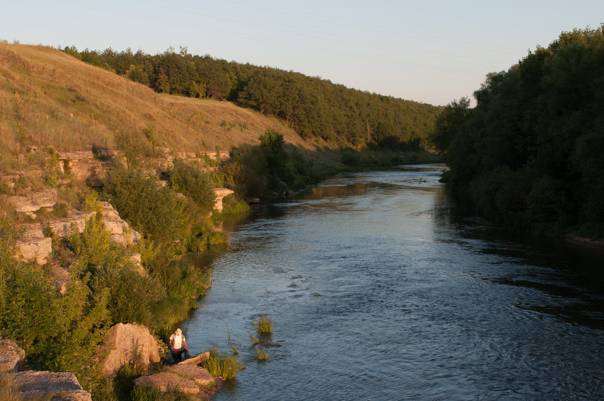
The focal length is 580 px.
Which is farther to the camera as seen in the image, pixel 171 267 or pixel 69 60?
pixel 69 60

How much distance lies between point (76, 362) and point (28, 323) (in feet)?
3.51

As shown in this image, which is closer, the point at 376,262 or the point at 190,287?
the point at 190,287

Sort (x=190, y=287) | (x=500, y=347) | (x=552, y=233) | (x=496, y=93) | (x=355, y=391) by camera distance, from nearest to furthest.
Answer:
1. (x=355, y=391)
2. (x=500, y=347)
3. (x=190, y=287)
4. (x=552, y=233)
5. (x=496, y=93)

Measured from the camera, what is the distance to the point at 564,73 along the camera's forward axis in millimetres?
31053

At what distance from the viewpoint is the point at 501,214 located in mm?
35383

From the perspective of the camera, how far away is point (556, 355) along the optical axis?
13948 millimetres

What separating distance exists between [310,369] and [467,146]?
134ft

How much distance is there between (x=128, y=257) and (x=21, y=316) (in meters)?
6.66

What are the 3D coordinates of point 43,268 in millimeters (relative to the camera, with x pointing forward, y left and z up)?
(13775, 6029, -1587)

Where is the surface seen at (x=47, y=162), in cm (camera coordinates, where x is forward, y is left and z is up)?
(2100, 902, 134)

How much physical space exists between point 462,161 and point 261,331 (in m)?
39.3

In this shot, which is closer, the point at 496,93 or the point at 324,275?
the point at 324,275

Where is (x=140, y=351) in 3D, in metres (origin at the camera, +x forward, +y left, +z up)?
(12.88, 3.57, -3.35)

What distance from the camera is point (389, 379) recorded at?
12825mm

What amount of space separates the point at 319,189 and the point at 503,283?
1491 inches

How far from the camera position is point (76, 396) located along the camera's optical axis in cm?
791

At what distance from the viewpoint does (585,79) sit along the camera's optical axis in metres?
30.4

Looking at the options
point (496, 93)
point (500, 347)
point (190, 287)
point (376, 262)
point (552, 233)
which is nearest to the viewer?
point (500, 347)

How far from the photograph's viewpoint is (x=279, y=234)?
31.0 m

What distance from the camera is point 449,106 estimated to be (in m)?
64.7

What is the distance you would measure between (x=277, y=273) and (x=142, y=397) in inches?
472

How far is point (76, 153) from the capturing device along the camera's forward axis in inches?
950
